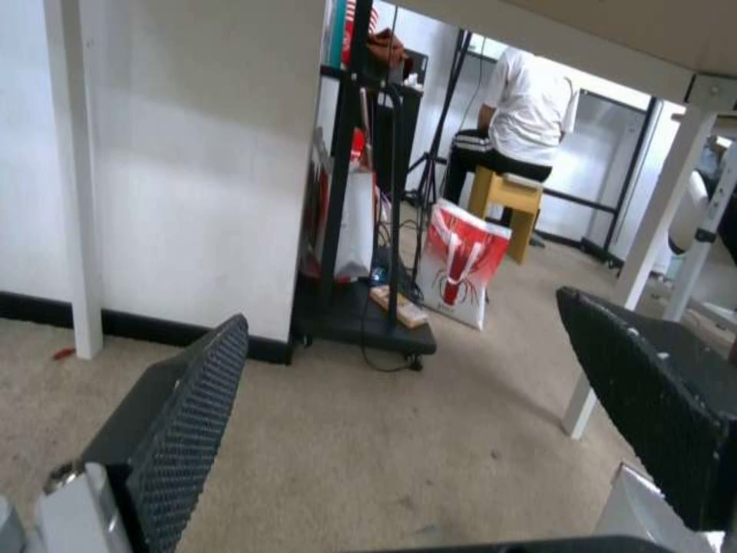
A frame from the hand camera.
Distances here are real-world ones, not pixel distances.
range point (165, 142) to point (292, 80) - 0.283 m
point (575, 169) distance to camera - 3.088 m
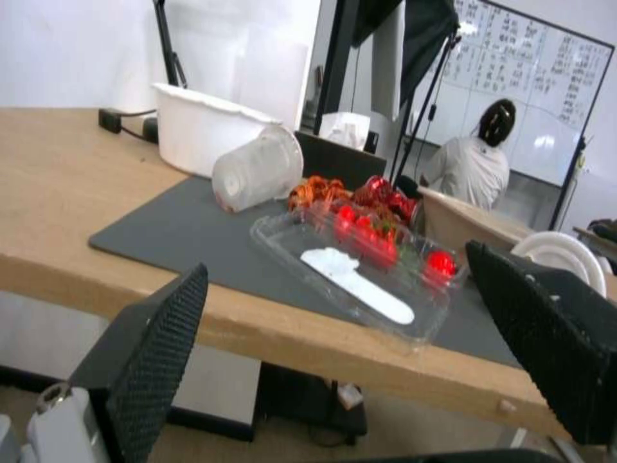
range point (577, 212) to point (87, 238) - 3.586 m
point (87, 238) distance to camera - 0.244 m
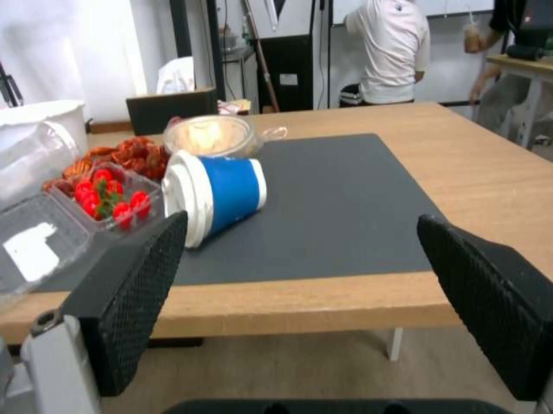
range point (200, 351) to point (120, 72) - 0.823 m
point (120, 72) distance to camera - 0.758 m
